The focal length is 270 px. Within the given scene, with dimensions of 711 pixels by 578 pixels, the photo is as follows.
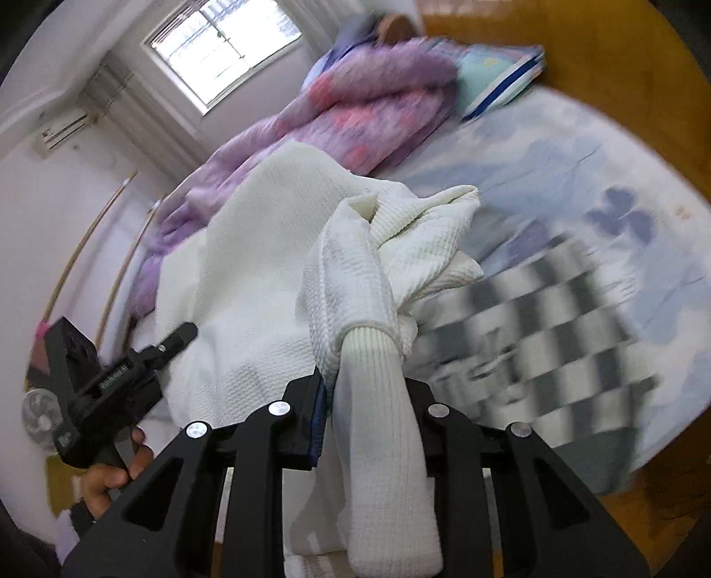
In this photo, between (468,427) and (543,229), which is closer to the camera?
(468,427)

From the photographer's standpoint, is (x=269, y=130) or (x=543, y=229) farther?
(x=269, y=130)

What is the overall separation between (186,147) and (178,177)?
0.421m

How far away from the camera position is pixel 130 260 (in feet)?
5.699

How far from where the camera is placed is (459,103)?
65.0 cm

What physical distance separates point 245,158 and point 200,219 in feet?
1.207

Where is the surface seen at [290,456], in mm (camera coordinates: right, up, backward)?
(-17, -45, -63)

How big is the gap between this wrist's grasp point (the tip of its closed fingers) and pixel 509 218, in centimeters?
46.0

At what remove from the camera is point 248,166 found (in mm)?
842

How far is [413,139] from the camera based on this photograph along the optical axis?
2.195 feet

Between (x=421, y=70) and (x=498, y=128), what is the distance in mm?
255

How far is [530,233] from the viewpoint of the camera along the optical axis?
1.350 feet

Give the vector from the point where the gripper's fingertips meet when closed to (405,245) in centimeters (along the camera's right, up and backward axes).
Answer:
(2.7, 6.1, -1.9)

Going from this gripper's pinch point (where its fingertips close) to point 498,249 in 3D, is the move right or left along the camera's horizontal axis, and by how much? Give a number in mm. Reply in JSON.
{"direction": "right", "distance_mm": 248}

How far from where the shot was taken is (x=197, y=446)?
5.6 cm

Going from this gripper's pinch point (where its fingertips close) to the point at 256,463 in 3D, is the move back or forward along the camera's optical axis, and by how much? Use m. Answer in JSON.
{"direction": "back", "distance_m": 0.075}

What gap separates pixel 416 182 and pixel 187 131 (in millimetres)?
3060

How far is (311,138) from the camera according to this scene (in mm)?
699

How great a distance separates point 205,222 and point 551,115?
4.129ft

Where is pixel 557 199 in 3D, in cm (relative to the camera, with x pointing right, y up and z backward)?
(39.6, 17.8, -40.9)

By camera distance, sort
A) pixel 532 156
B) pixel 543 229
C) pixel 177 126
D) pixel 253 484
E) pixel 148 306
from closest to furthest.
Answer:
pixel 253 484, pixel 543 229, pixel 532 156, pixel 148 306, pixel 177 126

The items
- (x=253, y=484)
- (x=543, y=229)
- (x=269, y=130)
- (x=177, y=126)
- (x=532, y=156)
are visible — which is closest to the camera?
(x=253, y=484)

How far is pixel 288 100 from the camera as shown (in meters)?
2.460

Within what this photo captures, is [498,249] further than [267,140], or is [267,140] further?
[267,140]

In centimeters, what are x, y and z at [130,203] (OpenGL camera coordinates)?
(-251.3, 96.2, -217.7)

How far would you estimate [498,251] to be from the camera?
0.426 meters

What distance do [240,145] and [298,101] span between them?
1.709 ft
